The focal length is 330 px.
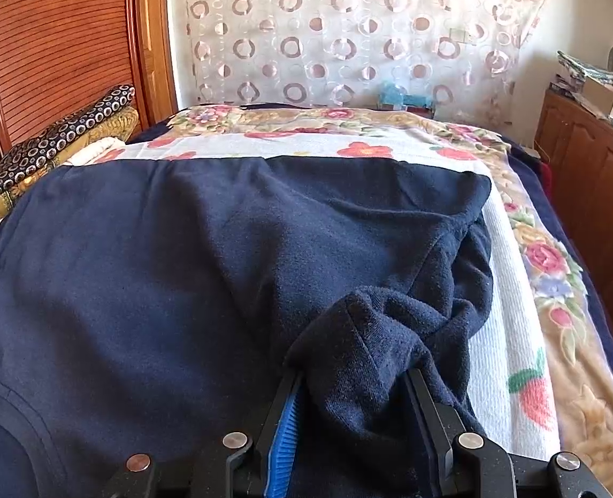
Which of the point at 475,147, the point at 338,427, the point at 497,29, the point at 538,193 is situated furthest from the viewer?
the point at 497,29

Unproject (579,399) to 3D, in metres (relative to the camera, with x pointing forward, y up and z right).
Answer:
(0.311, -0.202, 0.383)

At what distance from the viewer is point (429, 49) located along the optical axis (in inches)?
62.35

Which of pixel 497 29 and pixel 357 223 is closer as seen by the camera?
pixel 357 223

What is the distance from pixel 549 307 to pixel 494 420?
0.492m

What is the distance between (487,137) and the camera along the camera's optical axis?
1.117 metres

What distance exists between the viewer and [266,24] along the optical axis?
1712 millimetres

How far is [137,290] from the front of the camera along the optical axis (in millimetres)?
168

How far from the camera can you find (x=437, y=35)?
150.6 centimetres

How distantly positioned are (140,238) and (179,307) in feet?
0.291

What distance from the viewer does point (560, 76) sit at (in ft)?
4.274

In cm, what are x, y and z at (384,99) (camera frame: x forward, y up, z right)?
(175.6, 88.6, 42.0)

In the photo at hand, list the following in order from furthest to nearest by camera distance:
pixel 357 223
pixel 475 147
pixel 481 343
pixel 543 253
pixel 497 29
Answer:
pixel 497 29 > pixel 475 147 > pixel 543 253 > pixel 357 223 > pixel 481 343

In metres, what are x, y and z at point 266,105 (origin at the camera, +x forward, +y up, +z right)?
(1.468, 0.686, -0.208)

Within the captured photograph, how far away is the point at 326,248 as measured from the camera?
157 mm

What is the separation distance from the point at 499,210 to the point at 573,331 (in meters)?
0.380

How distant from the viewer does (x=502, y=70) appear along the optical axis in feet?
4.824

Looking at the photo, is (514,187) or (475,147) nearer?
(514,187)

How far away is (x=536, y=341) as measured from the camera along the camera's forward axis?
12.9 cm

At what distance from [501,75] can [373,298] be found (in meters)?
2.046

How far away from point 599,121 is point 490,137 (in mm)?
582

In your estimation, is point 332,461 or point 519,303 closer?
point 332,461

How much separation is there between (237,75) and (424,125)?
4.569ft
